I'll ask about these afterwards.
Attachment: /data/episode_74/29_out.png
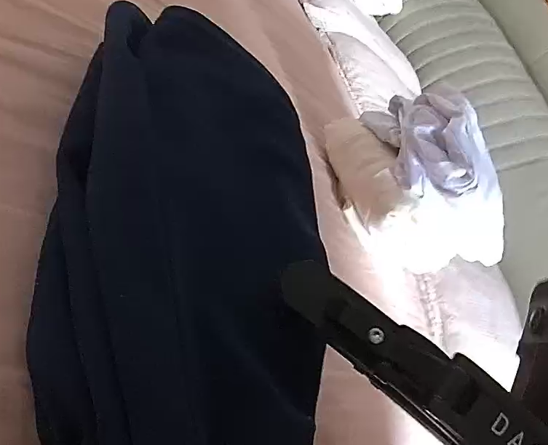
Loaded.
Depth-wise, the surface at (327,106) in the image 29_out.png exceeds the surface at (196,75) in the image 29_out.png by three hundred nineteen millimetres.
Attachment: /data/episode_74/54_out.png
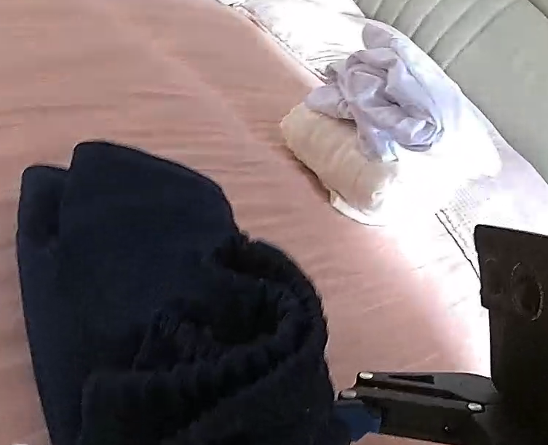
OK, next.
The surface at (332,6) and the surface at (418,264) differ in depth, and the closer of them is the surface at (418,264).
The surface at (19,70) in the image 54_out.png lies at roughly two hundred seventy-eight millimetres from the camera.
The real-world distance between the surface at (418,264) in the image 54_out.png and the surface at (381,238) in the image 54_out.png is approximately forty-six millimetres.
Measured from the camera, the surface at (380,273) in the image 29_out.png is four hundred twenty-six millimetres away.
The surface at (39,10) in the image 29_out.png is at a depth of one hundred eighty-seven millimetres.
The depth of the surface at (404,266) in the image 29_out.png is four hundred thirty-three millimetres.
